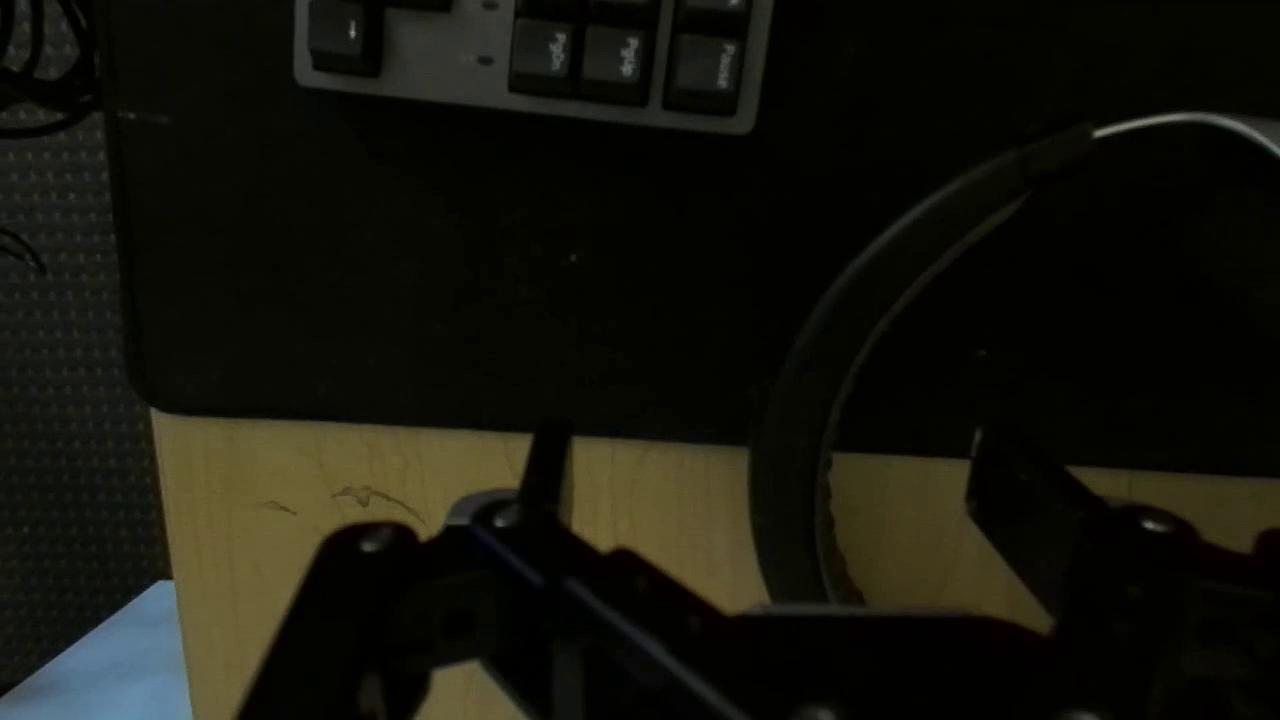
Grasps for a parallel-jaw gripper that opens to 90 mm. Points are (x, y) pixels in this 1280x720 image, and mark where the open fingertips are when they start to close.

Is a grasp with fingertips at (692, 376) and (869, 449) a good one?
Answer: Yes

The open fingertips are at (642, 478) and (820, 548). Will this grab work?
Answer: No

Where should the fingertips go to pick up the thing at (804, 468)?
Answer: [[754, 291], [878, 350]]

